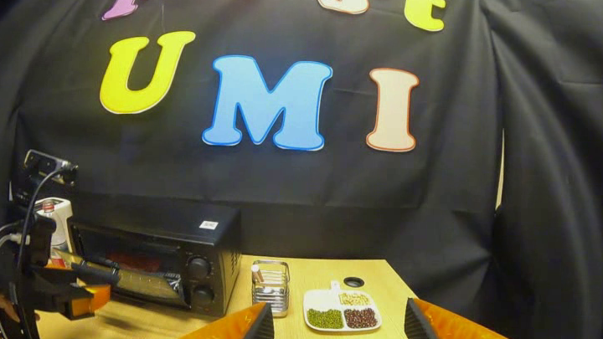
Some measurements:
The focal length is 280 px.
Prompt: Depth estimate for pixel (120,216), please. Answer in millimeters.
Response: 471 millimeters

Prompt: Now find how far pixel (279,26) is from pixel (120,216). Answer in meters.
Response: 0.699 meters

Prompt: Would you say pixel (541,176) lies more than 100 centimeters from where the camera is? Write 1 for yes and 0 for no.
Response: 0

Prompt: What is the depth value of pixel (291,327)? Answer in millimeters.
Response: 412 millimeters

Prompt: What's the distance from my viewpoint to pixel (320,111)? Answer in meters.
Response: 0.707 meters

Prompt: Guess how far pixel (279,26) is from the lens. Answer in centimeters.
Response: 69.4 centimeters

